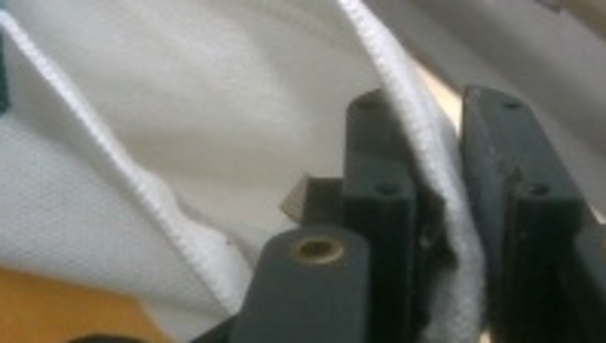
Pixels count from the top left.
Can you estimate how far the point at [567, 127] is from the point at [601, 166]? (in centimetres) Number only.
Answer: 16.3
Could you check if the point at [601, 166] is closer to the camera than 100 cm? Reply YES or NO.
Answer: NO
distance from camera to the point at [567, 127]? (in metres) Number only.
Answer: 2.039
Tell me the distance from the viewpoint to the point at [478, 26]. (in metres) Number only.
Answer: 2.231
